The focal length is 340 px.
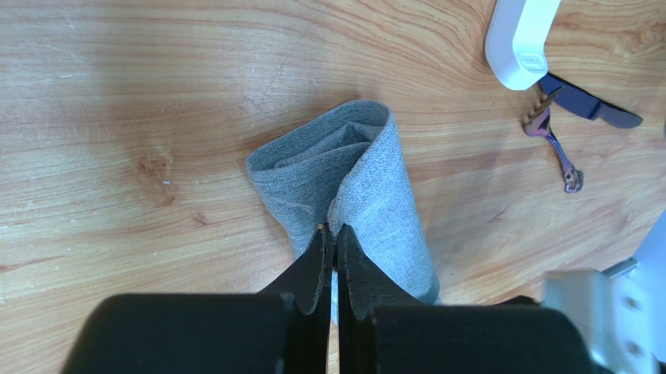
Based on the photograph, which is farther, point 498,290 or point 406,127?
point 498,290

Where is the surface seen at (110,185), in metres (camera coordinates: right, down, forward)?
(-0.095, -0.002, 0.140)

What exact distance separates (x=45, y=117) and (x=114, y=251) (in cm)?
6.5

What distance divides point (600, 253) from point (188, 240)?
622 millimetres

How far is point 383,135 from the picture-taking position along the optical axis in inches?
5.84

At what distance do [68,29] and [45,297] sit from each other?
0.117 meters

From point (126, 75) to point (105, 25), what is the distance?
0.055 feet

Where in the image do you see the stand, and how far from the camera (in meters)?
(520, 35), 0.184 meters

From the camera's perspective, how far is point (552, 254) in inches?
17.10

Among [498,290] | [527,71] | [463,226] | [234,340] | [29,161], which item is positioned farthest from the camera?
[498,290]

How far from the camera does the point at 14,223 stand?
0.427ft

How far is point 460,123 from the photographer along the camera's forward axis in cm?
22.6

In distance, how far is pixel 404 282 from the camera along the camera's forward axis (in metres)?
0.198

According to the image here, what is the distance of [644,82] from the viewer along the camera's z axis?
0.324 metres

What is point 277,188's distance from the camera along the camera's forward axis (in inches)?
6.05

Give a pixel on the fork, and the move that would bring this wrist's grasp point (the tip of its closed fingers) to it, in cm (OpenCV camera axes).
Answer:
[551,137], offset (17.9, -6.3, 13.0)

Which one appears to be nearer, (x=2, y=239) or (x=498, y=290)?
(x=2, y=239)

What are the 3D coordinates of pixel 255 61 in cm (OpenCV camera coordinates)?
(-3.5, -5.6, 14.4)

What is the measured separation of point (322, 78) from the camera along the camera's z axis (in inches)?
6.41
